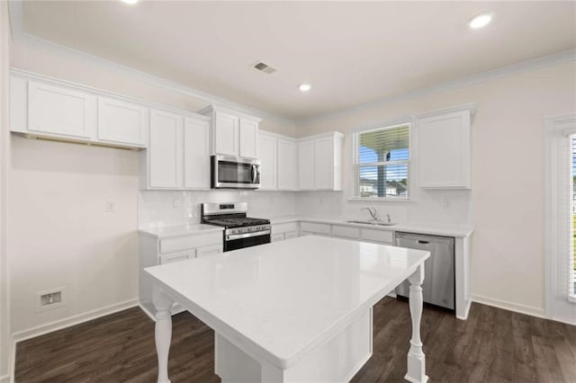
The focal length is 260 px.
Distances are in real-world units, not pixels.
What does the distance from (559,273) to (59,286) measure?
5035 millimetres

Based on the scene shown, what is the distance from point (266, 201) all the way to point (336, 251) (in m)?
2.82

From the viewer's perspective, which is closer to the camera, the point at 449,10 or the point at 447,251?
the point at 449,10

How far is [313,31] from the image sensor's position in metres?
2.31

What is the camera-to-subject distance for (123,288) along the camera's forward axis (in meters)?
2.97

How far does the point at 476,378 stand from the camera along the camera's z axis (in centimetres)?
186

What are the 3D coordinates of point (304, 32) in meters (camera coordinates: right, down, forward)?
(0.15, -1.41, 2.33)

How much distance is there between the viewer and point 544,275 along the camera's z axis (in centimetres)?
279

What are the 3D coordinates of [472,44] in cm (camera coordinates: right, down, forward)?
(178, -141, 252)

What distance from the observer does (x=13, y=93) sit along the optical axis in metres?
2.11

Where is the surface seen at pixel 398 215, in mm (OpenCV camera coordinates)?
(1628, 352, 3875)

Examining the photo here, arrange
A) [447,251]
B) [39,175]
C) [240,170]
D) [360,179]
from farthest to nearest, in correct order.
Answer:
1. [360,179]
2. [240,170]
3. [447,251]
4. [39,175]

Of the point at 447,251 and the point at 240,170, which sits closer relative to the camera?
the point at 447,251

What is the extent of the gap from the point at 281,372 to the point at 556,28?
3451 millimetres

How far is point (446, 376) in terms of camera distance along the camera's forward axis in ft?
6.17

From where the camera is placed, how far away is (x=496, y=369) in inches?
77.1

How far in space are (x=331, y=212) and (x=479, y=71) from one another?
2.80 metres

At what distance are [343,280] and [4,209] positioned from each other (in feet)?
7.35

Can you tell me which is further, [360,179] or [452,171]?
[360,179]

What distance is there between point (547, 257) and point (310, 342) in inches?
132

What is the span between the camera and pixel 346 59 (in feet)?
9.22

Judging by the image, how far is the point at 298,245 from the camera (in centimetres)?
212

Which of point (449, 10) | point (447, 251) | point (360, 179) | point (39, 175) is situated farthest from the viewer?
point (360, 179)
